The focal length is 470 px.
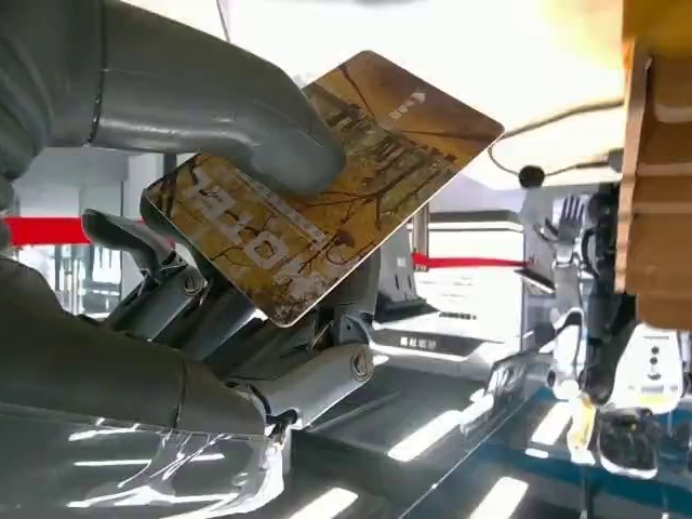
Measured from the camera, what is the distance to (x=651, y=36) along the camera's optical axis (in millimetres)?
132

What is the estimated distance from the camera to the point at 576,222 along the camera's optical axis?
198.3cm

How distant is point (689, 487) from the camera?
3766 millimetres

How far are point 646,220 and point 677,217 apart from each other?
12 millimetres

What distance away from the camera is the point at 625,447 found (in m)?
2.013

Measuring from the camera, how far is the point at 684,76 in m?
0.131

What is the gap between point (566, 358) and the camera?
197.9cm

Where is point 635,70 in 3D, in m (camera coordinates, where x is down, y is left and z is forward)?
(-0.053, -0.081, 0.133)

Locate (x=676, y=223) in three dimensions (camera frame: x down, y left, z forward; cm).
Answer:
(-1.6, -14.4, 20.6)

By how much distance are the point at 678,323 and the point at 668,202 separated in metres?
0.112

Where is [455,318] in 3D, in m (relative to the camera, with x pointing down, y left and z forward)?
(0.959, -1.773, 7.646)

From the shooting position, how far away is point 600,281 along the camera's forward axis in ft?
6.543

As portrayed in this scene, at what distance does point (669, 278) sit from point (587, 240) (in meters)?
1.994

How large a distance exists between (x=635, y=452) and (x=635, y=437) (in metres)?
0.062

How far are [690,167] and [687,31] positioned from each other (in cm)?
4.1

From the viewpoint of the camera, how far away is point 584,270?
2023 mm

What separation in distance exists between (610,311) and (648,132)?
209.0 cm

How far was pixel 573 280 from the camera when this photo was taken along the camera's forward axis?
1964 millimetres
